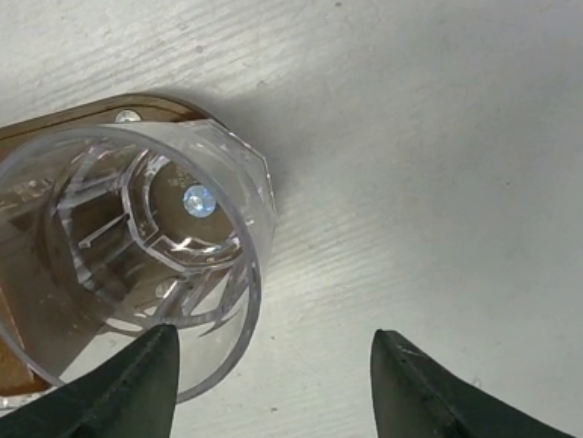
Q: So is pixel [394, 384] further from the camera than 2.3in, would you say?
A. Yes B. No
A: A
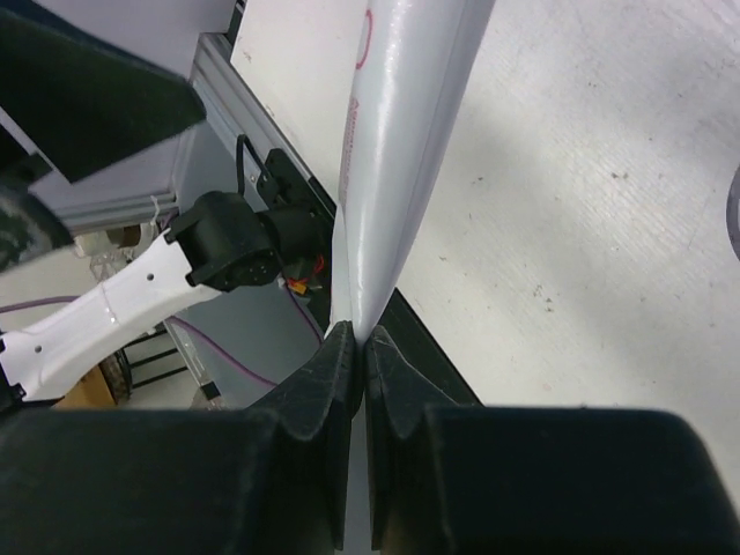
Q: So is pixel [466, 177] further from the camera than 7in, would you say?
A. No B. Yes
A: B
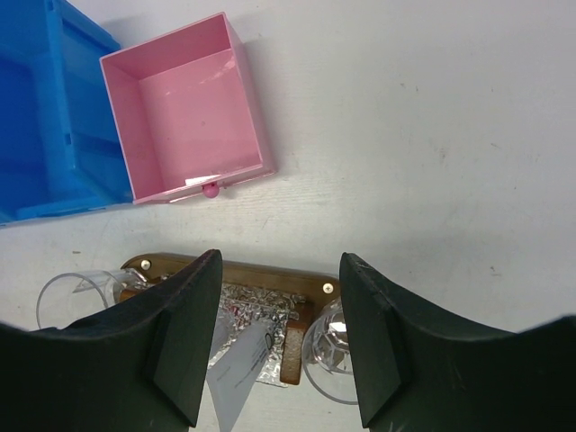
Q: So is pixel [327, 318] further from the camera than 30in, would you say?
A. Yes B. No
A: B
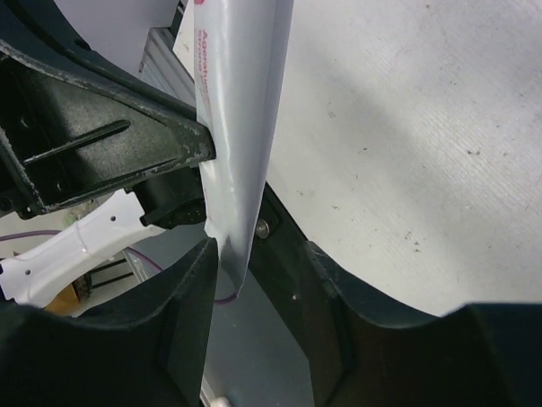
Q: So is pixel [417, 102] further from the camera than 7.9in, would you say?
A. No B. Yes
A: B
